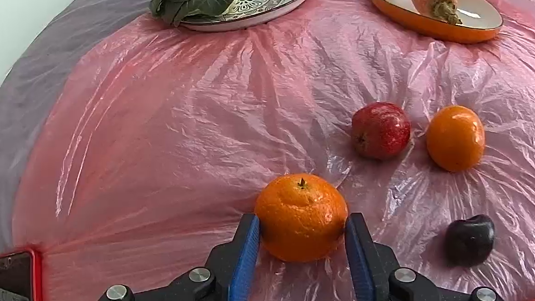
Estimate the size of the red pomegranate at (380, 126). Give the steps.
Real size ≈ 3.4 cm
Opposite edges: (380, 102), (380, 160)
Size in pixels = 160 - 102 = 58 px
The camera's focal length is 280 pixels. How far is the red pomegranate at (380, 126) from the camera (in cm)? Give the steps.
Distance = focal length * real size / size in pixels = 280 * 3.4 / 58 = 16.4 cm
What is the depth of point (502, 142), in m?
0.161
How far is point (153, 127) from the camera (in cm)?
16.5
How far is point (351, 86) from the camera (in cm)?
19.2
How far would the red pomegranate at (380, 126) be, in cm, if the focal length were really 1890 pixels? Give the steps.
Distance = focal length * real size / size in pixels = 1890 * 3.4 / 58 = 110.8 cm
